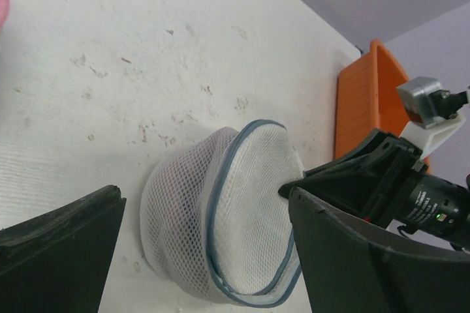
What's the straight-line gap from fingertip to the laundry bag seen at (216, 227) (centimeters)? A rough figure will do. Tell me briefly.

The laundry bag seen at (216, 227) lies roughly 7 cm from the fingertips.

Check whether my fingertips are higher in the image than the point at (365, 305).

Yes.

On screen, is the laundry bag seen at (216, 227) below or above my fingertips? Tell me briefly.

The laundry bag seen at (216, 227) appears below the fingertips in the picture.

